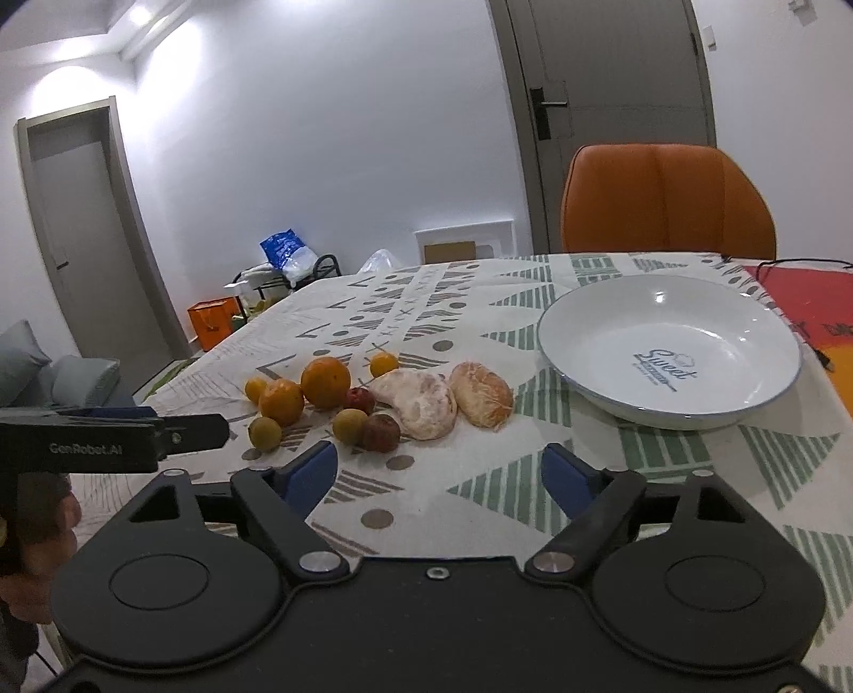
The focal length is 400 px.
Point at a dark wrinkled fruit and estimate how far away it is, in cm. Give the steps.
Location: (380, 434)
Edge pixels: (362, 429), (400, 436)
Size in the image = sqrt((400 - 362)**2 + (436 - 429)**2) = 39 px
True size ~ 2.6 cm
Depth = focal length * true size / size in the image = 400 * 2.6 / 39 = 26.7 cm
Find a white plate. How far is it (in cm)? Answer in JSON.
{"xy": [665, 349], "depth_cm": 28.8}
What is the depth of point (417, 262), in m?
1.900
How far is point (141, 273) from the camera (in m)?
2.146
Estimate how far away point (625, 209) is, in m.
0.688
